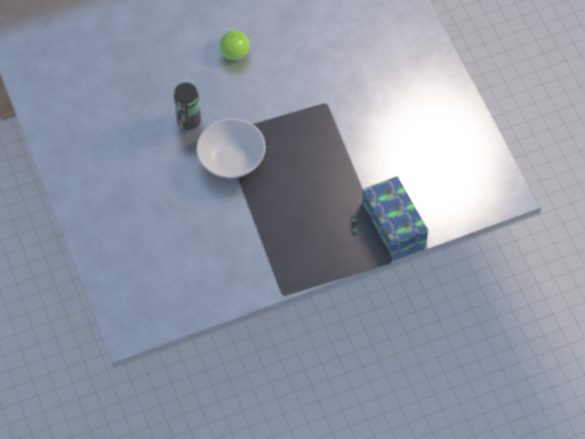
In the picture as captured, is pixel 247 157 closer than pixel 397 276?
Yes

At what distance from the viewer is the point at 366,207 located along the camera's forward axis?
4.762 meters

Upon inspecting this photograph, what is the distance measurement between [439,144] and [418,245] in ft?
1.014

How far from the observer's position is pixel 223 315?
4.629m

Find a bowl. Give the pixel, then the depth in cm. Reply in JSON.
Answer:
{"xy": [230, 147], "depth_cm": 486.5}

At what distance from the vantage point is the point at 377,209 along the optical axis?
4.693m

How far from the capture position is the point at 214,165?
4.831 metres

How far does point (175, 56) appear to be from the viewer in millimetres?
5016

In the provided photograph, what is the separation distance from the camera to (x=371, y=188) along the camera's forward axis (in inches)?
185.98

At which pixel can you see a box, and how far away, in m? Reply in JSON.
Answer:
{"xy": [395, 215], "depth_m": 4.685}

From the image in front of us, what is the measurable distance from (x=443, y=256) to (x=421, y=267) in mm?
74

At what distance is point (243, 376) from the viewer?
206.74 inches

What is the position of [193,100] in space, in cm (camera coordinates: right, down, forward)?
(-25.4, -30.6, 479.1)

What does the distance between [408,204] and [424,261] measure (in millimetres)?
746

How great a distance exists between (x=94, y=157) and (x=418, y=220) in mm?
865

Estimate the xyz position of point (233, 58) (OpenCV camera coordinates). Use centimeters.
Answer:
(-15.7, -42.7, 497.5)

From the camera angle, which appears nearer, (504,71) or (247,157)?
(247,157)

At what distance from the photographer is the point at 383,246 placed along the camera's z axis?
4.717 m

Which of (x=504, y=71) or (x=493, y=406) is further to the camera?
(x=504, y=71)
